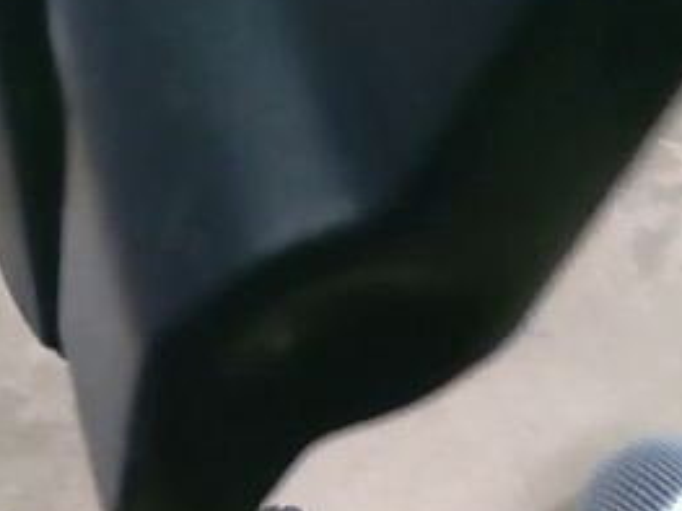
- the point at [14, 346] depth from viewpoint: 38.0 cm.
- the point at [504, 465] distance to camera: 37.3 cm.
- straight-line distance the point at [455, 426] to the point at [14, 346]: 15.4 cm.
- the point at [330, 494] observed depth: 36.1 cm.
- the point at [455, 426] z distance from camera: 37.9 cm.
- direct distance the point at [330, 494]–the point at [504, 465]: 6.0 cm.
